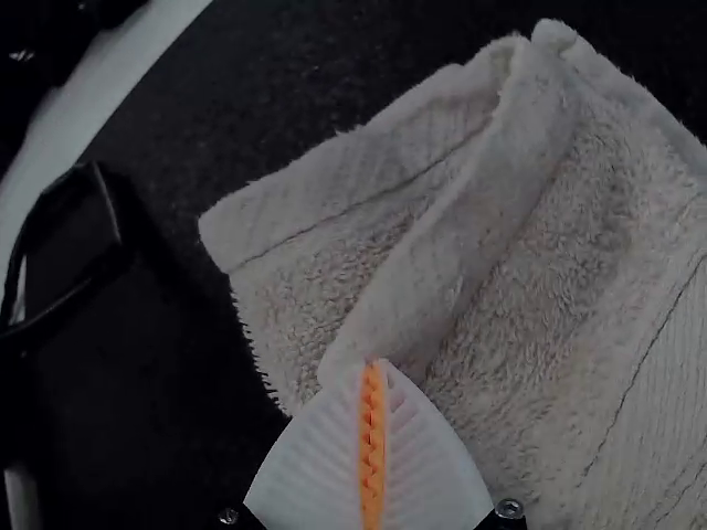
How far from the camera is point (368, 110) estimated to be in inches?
8.55

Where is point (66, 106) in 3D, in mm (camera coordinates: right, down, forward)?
(-314, -181, 556)

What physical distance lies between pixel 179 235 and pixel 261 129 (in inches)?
2.41

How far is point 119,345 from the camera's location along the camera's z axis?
0.273 m

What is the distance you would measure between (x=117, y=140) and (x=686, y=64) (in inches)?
13.42

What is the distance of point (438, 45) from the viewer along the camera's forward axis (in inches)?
8.18

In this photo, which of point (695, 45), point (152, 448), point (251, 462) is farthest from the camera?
point (152, 448)

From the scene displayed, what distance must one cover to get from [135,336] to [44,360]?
0.120m

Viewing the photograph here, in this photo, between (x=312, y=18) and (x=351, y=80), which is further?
(x=312, y=18)

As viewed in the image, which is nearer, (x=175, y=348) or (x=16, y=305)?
(x=175, y=348)

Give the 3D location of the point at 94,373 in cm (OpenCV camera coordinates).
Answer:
(-13.7, 5.0, 28.2)

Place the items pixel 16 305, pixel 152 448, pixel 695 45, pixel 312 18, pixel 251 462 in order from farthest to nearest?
1. pixel 16 305
2. pixel 312 18
3. pixel 152 448
4. pixel 251 462
5. pixel 695 45

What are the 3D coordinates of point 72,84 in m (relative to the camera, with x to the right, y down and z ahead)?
(-0.325, -0.216, 0.581)

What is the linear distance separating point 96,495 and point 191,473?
0.081 m

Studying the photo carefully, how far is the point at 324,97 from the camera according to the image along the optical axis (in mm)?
237

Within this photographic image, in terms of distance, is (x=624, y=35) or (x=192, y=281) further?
(x=192, y=281)

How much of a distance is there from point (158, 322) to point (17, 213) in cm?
39.7

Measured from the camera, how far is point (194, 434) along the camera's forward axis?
0.216 metres

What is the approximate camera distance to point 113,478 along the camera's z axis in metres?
0.243

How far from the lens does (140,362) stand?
255mm

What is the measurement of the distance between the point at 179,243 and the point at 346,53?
0.112 m

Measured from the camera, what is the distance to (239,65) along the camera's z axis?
294 millimetres

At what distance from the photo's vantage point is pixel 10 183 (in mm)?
608
